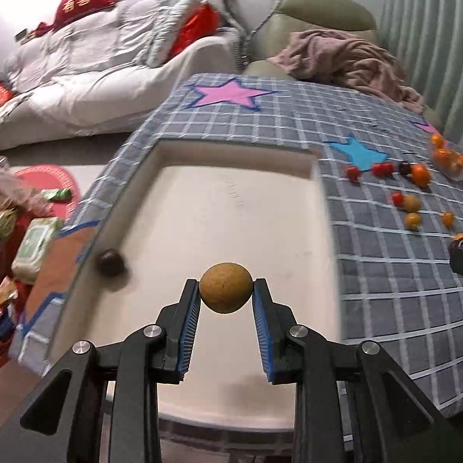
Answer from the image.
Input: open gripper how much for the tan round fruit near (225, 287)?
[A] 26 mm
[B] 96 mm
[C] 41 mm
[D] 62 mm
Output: A
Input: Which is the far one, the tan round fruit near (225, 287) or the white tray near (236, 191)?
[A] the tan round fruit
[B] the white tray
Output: B
